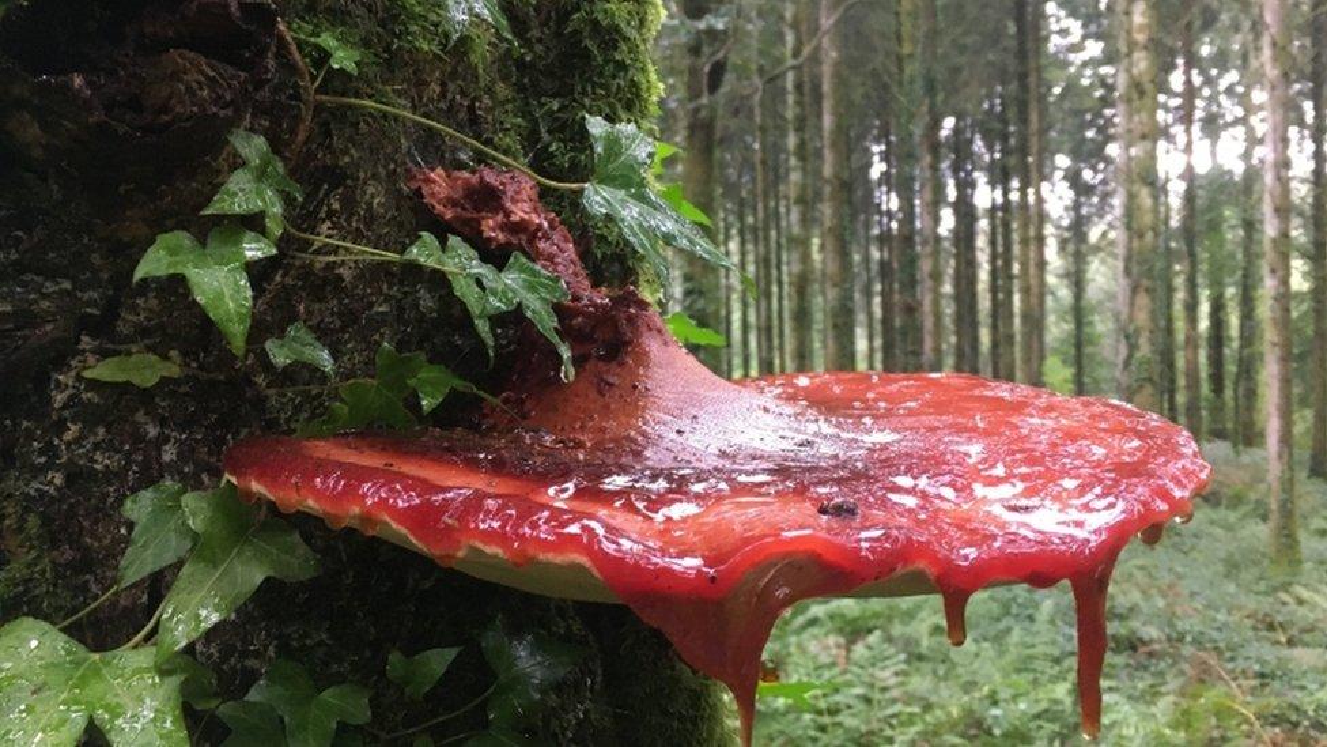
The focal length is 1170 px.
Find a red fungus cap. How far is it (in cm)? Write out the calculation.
Pixel: (755, 489)
Opposite edges: (231, 475), (1190, 502)
Size in the image = √((1190 - 231)² + (502 - 475)²) = 959 px
Actual size ≈ 24.2 cm
Depth = focal length · actual size / size in the image = 1170 · 24.2 / 959 = 29.5 cm
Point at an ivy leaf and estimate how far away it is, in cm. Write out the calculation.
Pixel: (226, 565)
Opposite edges: (157, 657), (267, 519)
Size in the image = √((267 - 157)² + (657 - 519)²) = 176 px
Actual size ≈ 4.8 cm
Depth = focal length · actual size / size in the image = 1170 · 4.8 / 176 = 31.9 cm
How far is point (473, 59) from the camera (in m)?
0.419
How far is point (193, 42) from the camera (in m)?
0.309
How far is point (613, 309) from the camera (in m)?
0.401
